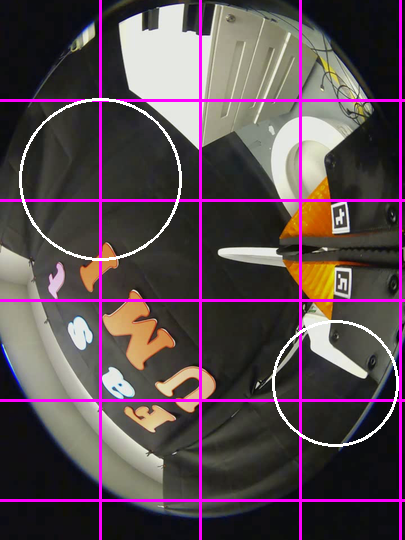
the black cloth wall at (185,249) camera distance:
38.7 inches
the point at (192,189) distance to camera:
39.2 inches
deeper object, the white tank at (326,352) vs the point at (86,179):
the point at (86,179)
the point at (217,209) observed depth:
40.5 inches
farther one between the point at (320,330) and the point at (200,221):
the point at (200,221)
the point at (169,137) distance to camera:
37.7 inches
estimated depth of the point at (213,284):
39.9 inches
